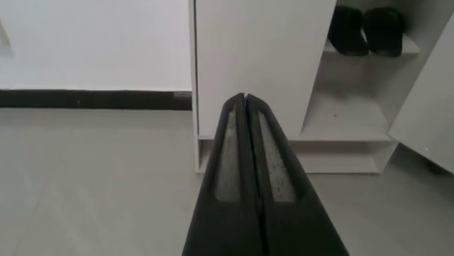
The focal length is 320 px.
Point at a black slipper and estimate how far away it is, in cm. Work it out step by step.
Location: (382, 18)
Edge pixels: (364, 32), (403, 32)
Span in pixels = 403 − 364 = 39 px
True span ≈ 8.3 cm
Distance from the camera = focal length × true span / span in pixels = 320 × 8.3 / 39 = 68.1 cm
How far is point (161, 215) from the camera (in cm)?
77.1
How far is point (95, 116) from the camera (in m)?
1.02
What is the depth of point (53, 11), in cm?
83.3
